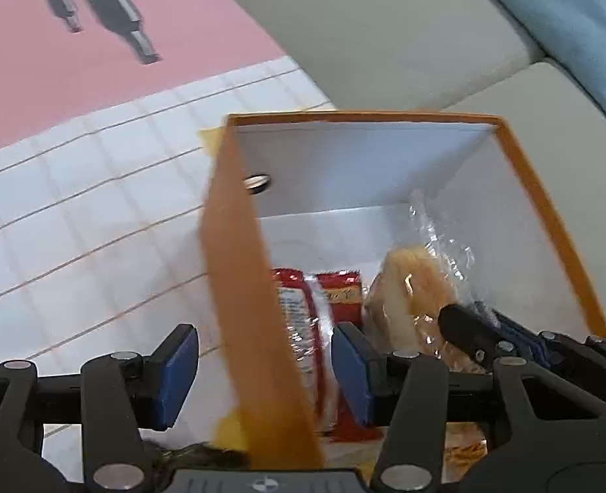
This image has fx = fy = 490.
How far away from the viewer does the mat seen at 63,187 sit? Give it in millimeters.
322 millimeters.
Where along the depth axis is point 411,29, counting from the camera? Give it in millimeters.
552 millimeters.
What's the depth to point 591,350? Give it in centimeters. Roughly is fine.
19 centimeters.
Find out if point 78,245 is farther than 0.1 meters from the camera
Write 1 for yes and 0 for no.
1
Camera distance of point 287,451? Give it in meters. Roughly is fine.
0.21 meters.
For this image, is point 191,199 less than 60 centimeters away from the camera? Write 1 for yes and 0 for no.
1
